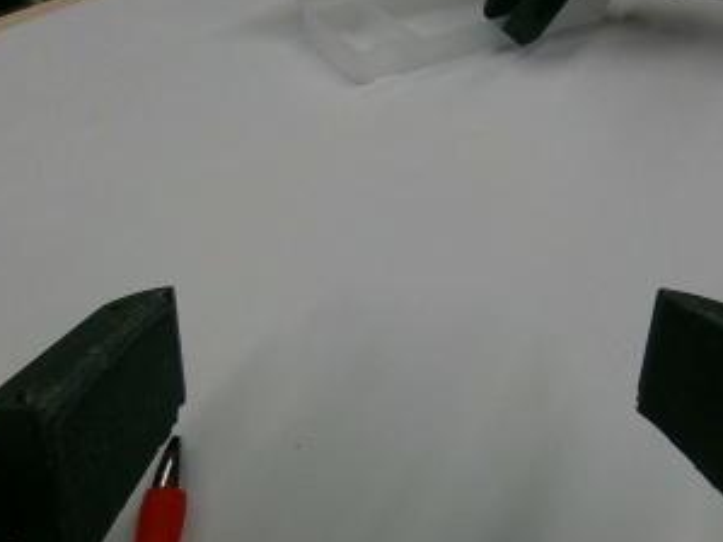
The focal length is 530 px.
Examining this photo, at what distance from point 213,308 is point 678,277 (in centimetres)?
18.2

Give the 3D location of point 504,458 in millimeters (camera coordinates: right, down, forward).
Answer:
(43, 56, 157)

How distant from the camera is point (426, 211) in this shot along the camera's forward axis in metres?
0.234

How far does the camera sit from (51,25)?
14.54 inches

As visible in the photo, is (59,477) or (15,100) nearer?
(59,477)

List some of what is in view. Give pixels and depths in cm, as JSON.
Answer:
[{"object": "box", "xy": [385, 27], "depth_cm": 36.5}]

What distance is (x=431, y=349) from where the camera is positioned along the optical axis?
0.184 metres

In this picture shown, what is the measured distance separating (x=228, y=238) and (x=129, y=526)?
4.53 inches

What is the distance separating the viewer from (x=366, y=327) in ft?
0.624

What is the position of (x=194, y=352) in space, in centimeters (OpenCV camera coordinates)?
(-5.8, 2.8, 18.3)

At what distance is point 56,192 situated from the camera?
0.243 meters

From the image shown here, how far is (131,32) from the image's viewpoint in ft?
1.187

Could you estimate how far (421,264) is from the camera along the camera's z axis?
0.212 metres

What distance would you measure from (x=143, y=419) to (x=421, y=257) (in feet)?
0.489

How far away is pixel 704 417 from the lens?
81 millimetres

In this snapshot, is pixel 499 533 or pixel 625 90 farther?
pixel 625 90

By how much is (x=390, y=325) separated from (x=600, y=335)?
76mm

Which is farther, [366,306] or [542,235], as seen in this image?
[542,235]
